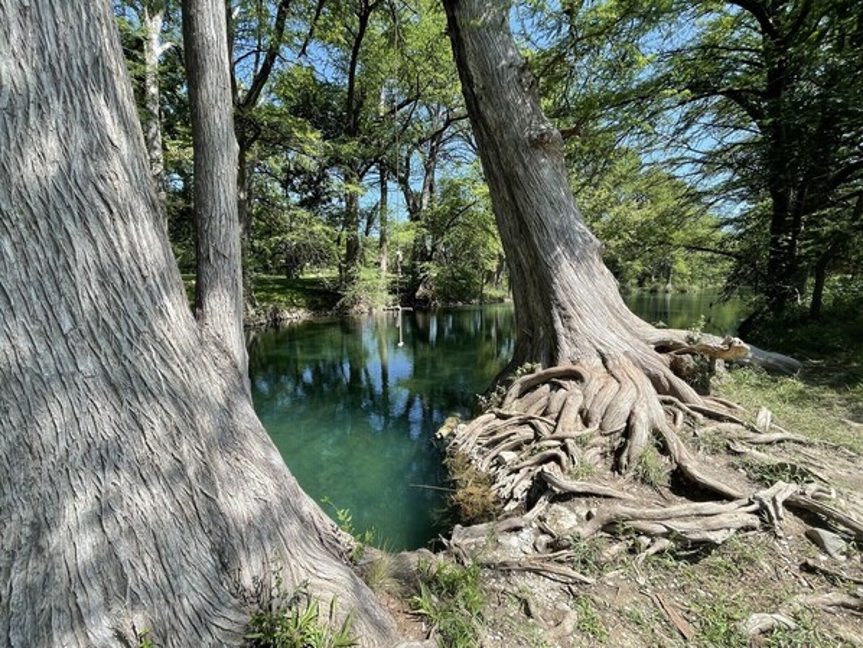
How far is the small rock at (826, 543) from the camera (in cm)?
233.2
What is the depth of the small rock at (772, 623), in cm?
191.7
